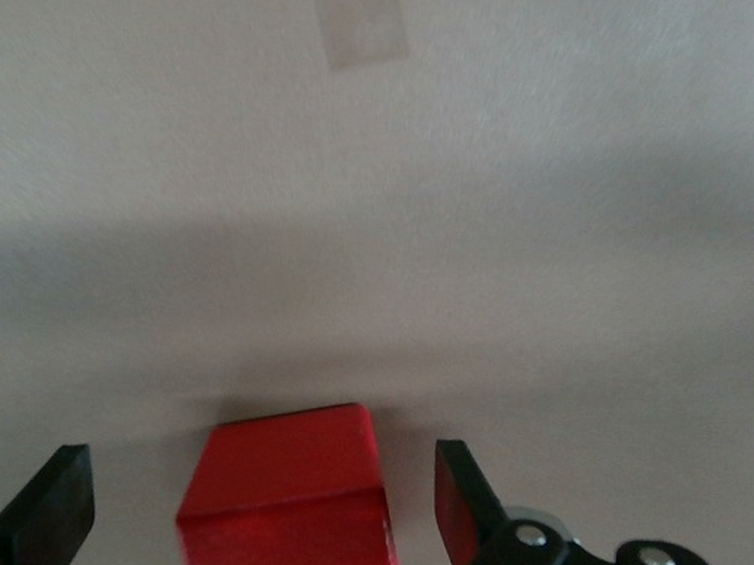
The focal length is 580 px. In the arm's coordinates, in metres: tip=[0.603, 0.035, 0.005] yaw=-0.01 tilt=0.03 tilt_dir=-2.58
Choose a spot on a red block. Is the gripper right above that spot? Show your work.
Red block: at (287, 498)
Going straight down, the gripper lands at: (267, 454)
Offset right in the picture ≈ 0.008 m
Offset up in the picture ≈ 0.006 m (measured in the arm's xy plane; from this camera angle, the point appears below the landing spot)
Picture right, in the arm's axes = (cos(yaw), sin(yaw)) = (cos(-0.01), sin(-0.01)) = (1.000, -0.010)
Picture up, in the arm's axes = (-sin(yaw), cos(yaw)) = (0.010, 1.000)
Move = offset right · picture right + offset up · picture up = 0.008 · (1.000, -0.010) + 0.006 · (0.010, 1.000) = (0.008, 0.006) m
Goal = tip + move = (0.603, 0.035) + (0.008, 0.006) = (0.611, 0.041) m
Distance to move = √(0.008² + 0.006²) = 0.010 m
Lined up (within 0.02 m)? 0.010 < 0.02, so yes
